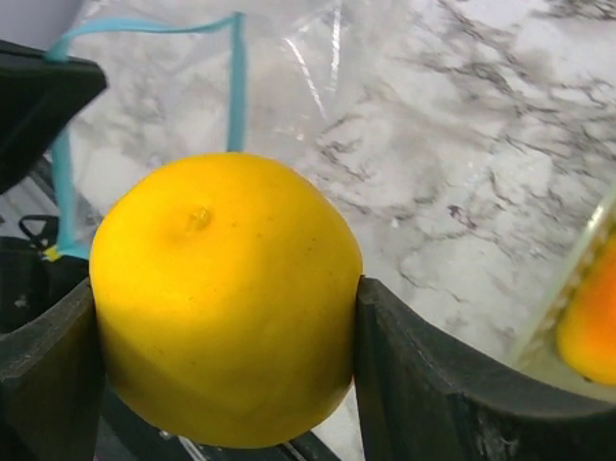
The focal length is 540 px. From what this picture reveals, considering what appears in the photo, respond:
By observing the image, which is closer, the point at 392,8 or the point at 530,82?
the point at 530,82

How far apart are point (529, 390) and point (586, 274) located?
0.957ft

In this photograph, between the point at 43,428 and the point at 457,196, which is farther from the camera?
the point at 457,196

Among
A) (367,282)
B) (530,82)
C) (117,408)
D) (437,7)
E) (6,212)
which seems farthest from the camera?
(6,212)

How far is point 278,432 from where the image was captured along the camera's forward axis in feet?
0.428

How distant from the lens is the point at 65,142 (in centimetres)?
28.6

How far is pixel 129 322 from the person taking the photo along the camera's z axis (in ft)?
0.370

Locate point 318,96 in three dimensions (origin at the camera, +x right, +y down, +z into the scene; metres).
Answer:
(0.008, -0.118, 0.471)

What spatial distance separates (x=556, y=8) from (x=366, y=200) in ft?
0.632

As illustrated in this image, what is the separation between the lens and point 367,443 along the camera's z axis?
13.0cm

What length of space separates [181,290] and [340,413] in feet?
1.147

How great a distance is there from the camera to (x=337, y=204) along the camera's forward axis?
452 millimetres

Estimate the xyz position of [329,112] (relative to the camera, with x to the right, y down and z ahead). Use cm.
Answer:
(1.8, -10.2, 46.4)

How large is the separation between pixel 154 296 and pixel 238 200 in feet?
0.094

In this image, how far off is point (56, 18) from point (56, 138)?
51.5 cm

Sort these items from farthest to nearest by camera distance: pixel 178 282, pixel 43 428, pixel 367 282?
pixel 367 282 → pixel 178 282 → pixel 43 428

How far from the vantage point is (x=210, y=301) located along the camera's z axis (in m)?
0.111

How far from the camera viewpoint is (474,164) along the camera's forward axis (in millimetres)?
404

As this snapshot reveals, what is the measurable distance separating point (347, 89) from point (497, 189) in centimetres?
15.1

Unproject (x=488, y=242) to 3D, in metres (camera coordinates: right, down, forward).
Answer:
(0.128, 0.009, 0.394)

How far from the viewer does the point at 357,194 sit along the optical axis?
444mm

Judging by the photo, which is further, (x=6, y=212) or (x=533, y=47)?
(x=6, y=212)

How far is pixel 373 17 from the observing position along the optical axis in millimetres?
454
